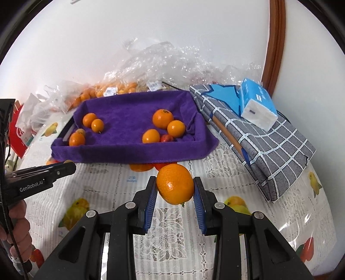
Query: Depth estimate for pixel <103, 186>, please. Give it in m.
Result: 0.190
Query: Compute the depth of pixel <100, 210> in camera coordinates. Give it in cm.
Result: 16.1
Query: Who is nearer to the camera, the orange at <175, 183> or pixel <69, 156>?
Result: orange at <175, 183>
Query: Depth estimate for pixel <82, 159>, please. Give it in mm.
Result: 208
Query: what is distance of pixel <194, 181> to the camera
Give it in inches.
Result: 4.4
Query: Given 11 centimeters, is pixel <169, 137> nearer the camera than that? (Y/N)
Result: N.
